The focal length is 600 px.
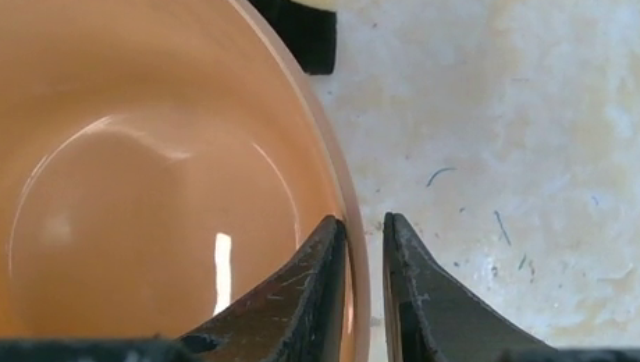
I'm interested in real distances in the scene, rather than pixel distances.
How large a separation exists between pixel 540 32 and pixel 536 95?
0.145 feet

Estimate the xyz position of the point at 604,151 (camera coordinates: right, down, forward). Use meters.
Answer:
(0.193, -0.020, 0.390)

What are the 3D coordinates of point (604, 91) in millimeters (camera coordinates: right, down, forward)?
(195, -61, 392)

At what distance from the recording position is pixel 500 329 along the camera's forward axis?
80 mm

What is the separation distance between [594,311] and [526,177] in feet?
0.32

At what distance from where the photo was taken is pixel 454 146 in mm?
393

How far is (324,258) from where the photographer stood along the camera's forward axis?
0.369 ft

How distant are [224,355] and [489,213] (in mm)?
343

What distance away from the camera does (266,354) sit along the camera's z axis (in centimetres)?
7.1

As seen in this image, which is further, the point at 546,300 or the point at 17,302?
the point at 546,300

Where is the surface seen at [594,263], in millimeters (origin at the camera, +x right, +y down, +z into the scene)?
(183, 55, 387)

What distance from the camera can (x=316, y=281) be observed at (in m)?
0.10

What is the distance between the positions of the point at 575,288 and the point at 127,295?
28.9 cm

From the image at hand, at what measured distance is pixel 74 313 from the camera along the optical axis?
0.23 metres

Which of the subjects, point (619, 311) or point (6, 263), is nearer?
point (6, 263)

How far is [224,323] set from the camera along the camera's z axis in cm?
8.5

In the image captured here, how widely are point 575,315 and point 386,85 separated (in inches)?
7.73

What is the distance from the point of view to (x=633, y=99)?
39.1 cm

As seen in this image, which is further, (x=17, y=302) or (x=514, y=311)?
(x=514, y=311)

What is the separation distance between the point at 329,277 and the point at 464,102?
1.011ft

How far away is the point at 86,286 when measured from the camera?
226 millimetres
